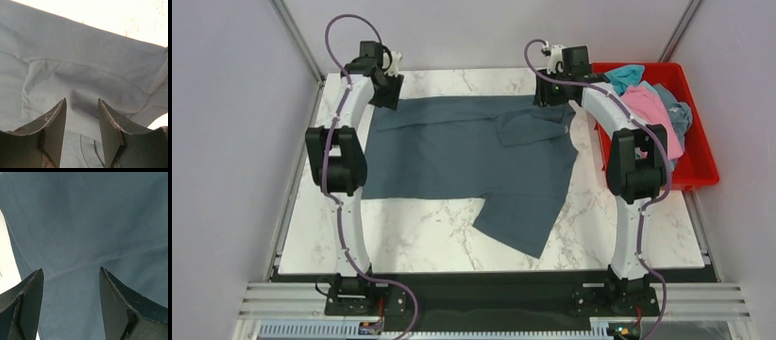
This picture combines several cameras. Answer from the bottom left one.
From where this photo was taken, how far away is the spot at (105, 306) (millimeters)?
123mm
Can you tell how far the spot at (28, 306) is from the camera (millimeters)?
98mm
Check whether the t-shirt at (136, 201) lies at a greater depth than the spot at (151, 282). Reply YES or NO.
NO
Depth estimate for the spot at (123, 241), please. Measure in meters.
0.217m
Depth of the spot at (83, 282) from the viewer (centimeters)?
23.7cm
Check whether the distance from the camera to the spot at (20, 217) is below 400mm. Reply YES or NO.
YES
